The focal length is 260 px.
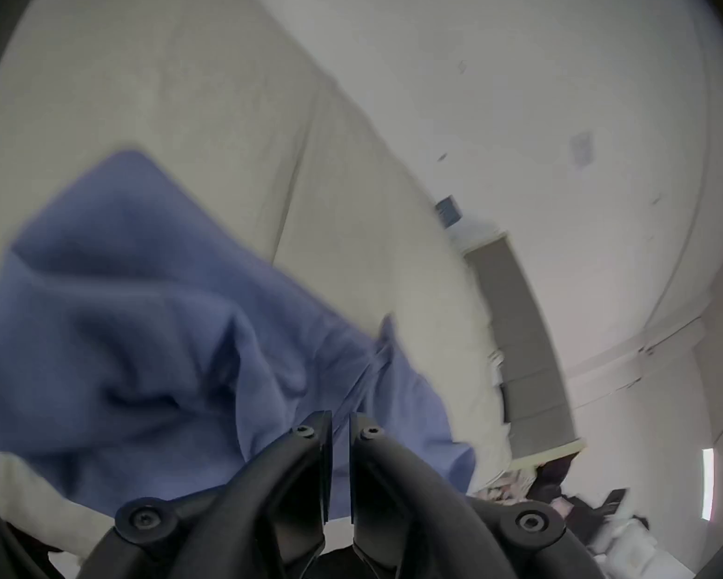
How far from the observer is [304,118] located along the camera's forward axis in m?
0.340

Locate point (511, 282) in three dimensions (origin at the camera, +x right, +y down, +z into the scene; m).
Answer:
(0.768, -0.040, 1.223)

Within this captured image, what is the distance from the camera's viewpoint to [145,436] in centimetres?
8.3

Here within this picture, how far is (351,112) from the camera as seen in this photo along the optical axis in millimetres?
682

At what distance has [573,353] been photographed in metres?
3.163

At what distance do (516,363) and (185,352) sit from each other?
1.204m

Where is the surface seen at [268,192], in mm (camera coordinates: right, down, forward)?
(-81, -86, 214)

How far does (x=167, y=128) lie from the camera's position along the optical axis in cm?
13.5

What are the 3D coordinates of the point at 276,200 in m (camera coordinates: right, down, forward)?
(-0.075, -0.081, 0.220)

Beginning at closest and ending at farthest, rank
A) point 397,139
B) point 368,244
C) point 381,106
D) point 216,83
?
point 216,83 → point 368,244 → point 381,106 → point 397,139

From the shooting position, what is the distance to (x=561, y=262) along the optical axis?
1678 millimetres

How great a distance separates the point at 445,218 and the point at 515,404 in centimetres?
101.6

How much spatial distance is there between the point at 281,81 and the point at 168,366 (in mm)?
438

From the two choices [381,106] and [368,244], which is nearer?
[368,244]

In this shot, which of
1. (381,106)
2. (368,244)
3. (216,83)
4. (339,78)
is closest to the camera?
(216,83)

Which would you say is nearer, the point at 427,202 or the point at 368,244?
the point at 368,244

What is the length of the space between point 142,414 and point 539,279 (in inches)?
91.36

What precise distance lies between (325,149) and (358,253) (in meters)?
0.175

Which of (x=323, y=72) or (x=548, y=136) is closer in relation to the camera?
(x=323, y=72)

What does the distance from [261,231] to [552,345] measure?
122.2 centimetres

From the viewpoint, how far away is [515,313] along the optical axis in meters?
1.127

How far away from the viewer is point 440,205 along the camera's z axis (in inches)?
53.04

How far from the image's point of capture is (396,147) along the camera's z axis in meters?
1.096
